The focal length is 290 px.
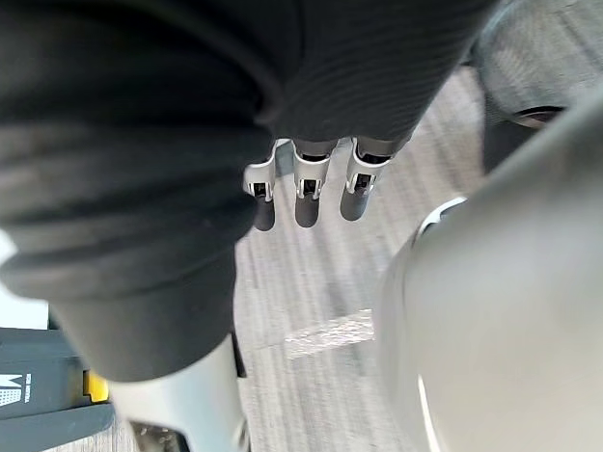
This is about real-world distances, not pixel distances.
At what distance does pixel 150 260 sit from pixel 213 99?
1.10 inches

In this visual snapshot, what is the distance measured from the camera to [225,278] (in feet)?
0.20

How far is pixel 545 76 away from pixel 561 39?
7.7 cm

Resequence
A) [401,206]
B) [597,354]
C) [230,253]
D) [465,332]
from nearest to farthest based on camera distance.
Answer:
[230,253]
[597,354]
[465,332]
[401,206]

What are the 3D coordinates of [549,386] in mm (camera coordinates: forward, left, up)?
(103, -88, -57)

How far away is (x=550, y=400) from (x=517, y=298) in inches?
2.75

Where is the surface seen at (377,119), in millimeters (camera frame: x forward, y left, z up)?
(79, -20, 28)

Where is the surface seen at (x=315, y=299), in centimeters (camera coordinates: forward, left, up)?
(65.3, -2.9, -16.6)

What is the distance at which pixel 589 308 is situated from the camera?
0.09 m

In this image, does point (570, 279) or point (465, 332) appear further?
point (465, 332)

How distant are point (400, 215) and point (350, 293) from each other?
0.629 ft

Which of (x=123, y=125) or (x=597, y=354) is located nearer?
(x=123, y=125)

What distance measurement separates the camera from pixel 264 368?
67.3cm

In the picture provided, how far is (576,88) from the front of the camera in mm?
515

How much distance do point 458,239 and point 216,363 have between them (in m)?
0.11

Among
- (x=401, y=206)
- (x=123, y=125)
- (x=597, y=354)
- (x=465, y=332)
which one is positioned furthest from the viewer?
(x=401, y=206)

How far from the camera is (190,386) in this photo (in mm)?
58

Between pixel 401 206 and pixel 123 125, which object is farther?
pixel 401 206

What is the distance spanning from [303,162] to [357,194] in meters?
0.04

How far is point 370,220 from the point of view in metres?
0.63

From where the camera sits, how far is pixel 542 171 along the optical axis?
11.3 centimetres

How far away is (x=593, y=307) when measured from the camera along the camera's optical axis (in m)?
0.09

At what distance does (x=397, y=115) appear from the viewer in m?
0.08
